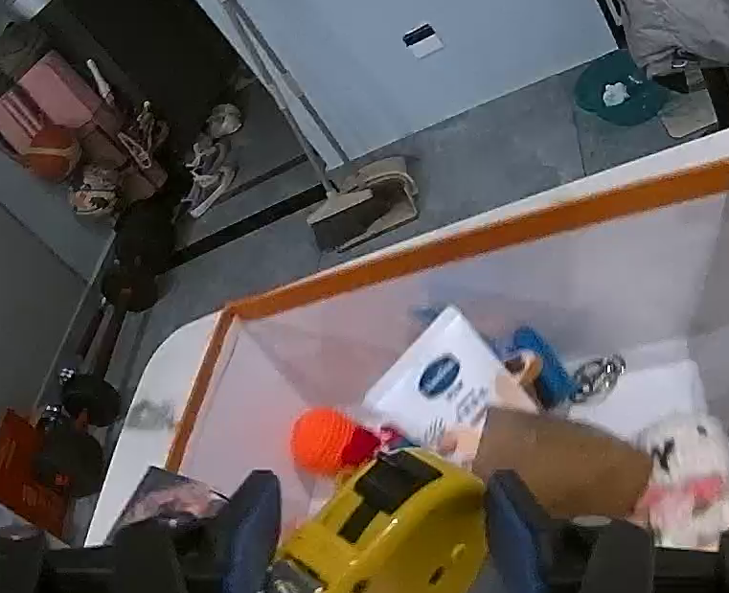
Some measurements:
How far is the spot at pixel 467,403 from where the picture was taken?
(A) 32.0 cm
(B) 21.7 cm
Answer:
A
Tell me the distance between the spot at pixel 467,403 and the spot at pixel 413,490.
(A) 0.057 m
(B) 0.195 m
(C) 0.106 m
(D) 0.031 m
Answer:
B
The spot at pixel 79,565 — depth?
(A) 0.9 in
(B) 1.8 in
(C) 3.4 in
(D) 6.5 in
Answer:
C
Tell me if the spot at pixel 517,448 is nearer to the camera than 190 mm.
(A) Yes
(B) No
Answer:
B
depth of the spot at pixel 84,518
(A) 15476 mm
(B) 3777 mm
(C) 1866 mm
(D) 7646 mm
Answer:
C
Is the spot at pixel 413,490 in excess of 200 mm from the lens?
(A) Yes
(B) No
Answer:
B
